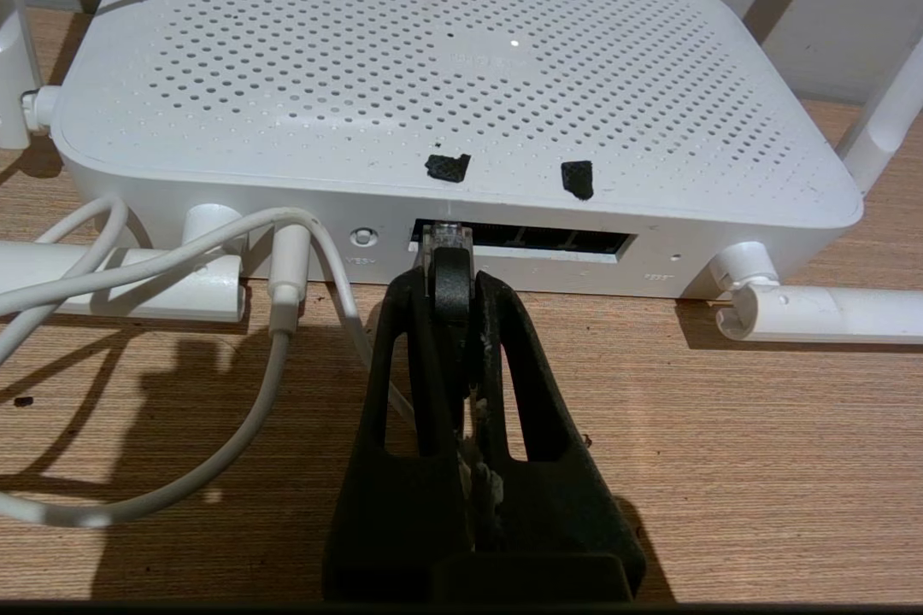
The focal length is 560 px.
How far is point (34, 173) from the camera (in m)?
0.15
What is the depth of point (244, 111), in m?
0.13
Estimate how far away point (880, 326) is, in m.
0.14
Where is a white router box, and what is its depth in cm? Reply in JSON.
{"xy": [250, 105], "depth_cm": 12.9}
